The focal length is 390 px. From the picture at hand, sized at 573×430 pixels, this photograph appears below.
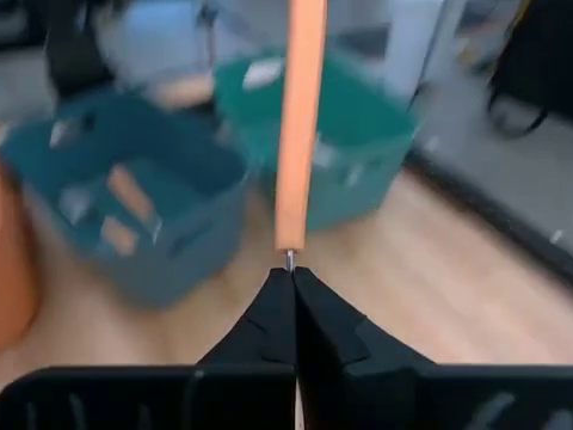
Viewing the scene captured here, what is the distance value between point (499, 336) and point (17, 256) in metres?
0.474

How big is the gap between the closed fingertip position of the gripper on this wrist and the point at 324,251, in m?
0.346

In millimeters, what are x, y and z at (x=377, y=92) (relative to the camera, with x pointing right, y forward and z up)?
(114, 495, 154)

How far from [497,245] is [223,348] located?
475 mm

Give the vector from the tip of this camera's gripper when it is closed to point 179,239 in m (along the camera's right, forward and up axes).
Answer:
(-0.098, 0.230, -0.003)

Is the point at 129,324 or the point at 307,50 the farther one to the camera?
the point at 129,324

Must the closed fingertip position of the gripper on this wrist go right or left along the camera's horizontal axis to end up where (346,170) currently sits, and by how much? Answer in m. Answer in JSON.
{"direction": "right", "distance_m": 0.060}

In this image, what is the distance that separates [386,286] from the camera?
16.57 inches

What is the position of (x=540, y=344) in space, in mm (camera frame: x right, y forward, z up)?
(238, 378, -122)

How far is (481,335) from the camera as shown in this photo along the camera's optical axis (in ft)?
1.260

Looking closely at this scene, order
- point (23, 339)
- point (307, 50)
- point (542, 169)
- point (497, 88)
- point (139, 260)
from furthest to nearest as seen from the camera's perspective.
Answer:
point (497, 88), point (542, 169), point (23, 339), point (139, 260), point (307, 50)

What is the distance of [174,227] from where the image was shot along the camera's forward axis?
0.325 m

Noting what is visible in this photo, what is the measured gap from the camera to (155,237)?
314 millimetres

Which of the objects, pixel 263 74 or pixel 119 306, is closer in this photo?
pixel 119 306

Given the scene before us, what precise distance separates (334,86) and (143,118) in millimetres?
278

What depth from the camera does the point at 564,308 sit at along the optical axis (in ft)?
1.337

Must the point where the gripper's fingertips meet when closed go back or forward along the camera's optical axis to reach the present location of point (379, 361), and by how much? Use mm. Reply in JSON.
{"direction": "back", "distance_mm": 50}

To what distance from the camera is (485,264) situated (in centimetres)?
44.4

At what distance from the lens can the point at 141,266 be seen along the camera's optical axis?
32.9 centimetres

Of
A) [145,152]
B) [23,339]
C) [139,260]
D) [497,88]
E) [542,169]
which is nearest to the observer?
[139,260]

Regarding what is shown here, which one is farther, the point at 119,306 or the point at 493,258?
the point at 493,258

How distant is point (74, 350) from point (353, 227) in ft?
1.088

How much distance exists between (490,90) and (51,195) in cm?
248.5

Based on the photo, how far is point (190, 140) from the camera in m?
0.457

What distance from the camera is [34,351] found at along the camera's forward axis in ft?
1.159

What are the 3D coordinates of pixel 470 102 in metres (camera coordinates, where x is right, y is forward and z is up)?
(1.084, 2.359, 0.667)

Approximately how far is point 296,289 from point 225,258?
344 millimetres
